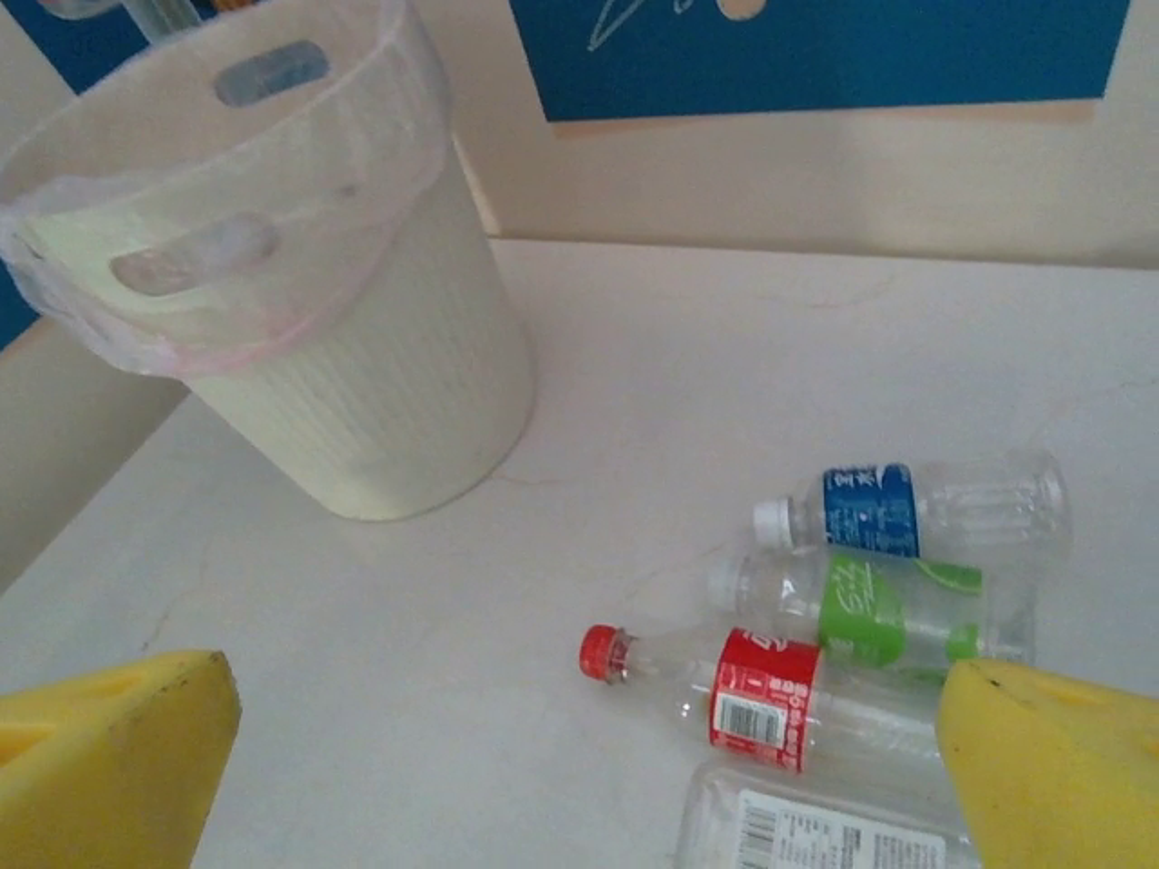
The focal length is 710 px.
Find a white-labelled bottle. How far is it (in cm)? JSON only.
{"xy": [815, 839], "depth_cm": 30.6}
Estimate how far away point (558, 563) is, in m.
0.491
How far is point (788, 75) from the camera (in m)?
0.521
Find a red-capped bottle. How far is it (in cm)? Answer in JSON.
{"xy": [743, 688], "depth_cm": 34.4}
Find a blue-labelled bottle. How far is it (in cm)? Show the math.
Location: (906, 513)
Opposite edges: (909, 465), (913, 556)
Size in pixels = √((913 - 909)² + (556 - 465)²) = 91 px
Real size ≈ 5.2 cm
Distance from the camera = focal length × real size / size in pixels = 710 × 5.2 / 91 = 40.6 cm
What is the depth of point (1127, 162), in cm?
47.1
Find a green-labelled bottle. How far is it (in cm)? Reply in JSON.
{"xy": [870, 607], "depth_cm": 35.6}
